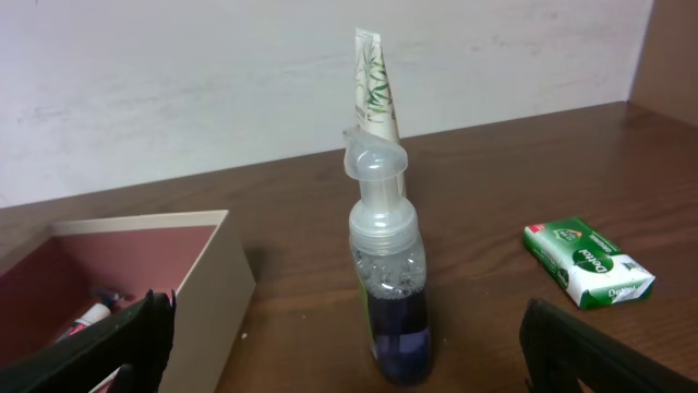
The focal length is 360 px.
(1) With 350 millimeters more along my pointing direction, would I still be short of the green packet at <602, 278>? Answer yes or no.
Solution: no
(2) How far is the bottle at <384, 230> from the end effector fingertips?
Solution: approximately 10.1 centimeters
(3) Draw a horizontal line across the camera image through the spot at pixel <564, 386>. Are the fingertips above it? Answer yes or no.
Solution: yes
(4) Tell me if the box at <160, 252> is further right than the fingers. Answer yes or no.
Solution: no
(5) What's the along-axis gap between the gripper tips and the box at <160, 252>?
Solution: approximately 22.5 centimeters
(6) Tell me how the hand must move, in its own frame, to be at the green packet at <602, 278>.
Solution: 19.8 centimeters to the right, then 10.1 centimeters down, then 15.0 centimeters forward
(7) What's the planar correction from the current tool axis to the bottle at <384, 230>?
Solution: 2.0 centimeters to the right, then 2.7 centimeters down
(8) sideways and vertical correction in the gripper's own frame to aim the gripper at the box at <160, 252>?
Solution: 18.8 centimeters to the left, then 12.9 centimeters down
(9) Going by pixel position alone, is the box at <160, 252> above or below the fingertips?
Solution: above
